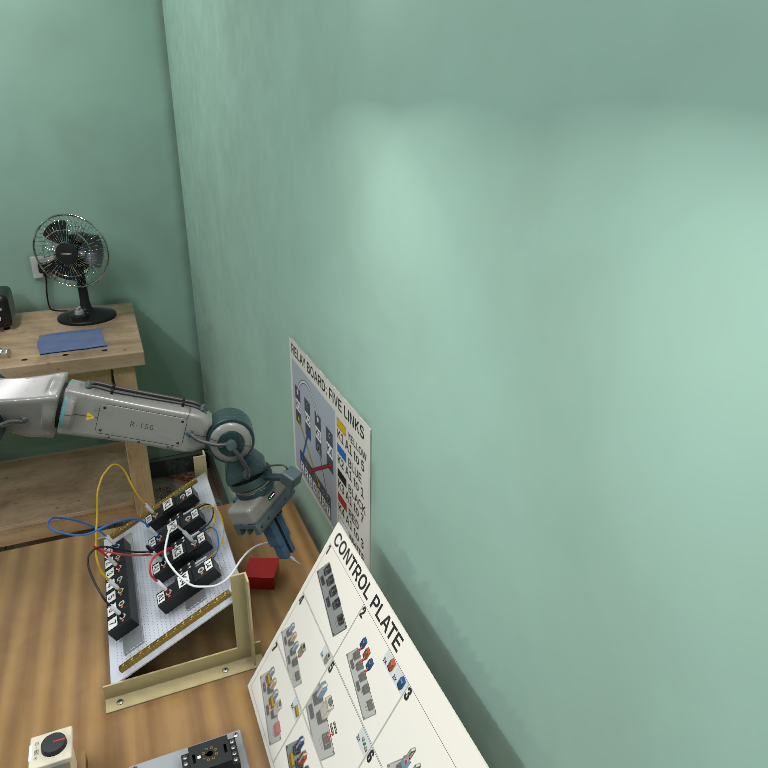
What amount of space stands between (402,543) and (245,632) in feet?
1.07

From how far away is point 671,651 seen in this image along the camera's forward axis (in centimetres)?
44.5

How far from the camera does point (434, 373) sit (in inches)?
28.48

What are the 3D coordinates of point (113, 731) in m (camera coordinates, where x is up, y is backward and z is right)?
(-0.494, -0.922, -0.384)

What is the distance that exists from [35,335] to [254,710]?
71.72 inches

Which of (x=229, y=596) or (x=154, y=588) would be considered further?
(x=154, y=588)

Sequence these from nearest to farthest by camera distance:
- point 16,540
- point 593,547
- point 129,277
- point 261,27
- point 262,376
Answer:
point 593,547
point 261,27
point 262,376
point 16,540
point 129,277

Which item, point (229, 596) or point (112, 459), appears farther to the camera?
point (112, 459)

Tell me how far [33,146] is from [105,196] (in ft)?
0.94

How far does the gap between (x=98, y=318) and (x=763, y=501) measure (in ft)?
8.03

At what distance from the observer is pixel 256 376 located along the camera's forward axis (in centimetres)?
171.4

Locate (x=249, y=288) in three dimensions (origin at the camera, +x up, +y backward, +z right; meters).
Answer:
(0.240, -1.628, -0.338)

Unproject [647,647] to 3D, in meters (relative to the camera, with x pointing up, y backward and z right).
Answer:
(-0.190, -0.467, 0.190)

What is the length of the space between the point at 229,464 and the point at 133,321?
167.9cm

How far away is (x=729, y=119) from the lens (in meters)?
0.35

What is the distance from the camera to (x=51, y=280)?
255.4 centimetres

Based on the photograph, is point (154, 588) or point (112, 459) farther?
point (112, 459)

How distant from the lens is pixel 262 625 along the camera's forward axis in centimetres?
111.2

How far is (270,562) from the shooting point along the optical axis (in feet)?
4.00

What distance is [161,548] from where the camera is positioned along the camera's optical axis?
1.15m

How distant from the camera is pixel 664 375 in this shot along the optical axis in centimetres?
41.5

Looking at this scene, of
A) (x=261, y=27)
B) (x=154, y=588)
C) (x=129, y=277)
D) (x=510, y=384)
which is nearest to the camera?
(x=510, y=384)

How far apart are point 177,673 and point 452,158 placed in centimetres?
85.5
